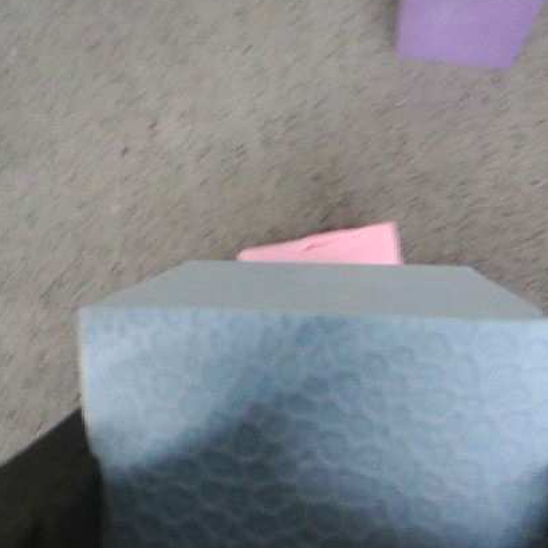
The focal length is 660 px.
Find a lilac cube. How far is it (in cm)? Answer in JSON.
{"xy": [468, 10], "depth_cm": 29.3}
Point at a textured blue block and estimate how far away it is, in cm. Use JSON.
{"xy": [324, 448], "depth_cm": 8.2}
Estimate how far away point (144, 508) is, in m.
0.084
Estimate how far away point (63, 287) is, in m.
0.317
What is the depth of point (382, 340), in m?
0.081
